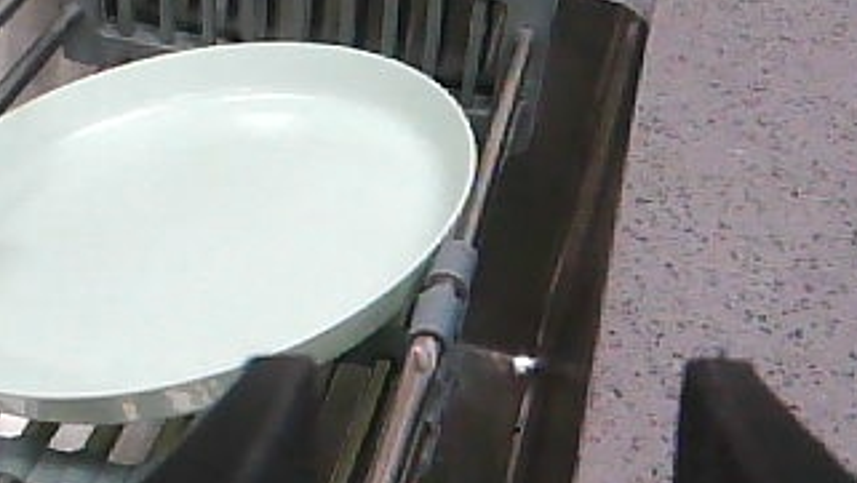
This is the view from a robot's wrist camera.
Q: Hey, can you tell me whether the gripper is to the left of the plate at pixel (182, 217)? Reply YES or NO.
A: NO.
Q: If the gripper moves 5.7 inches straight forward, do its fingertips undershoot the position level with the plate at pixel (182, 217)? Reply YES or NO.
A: YES.
